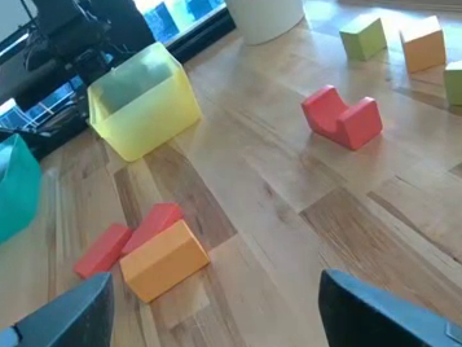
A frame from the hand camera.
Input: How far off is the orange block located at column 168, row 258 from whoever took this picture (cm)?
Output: 31.3 cm.
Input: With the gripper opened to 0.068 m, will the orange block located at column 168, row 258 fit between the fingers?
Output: Yes.
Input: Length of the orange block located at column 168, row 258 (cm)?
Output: 6.1 cm.
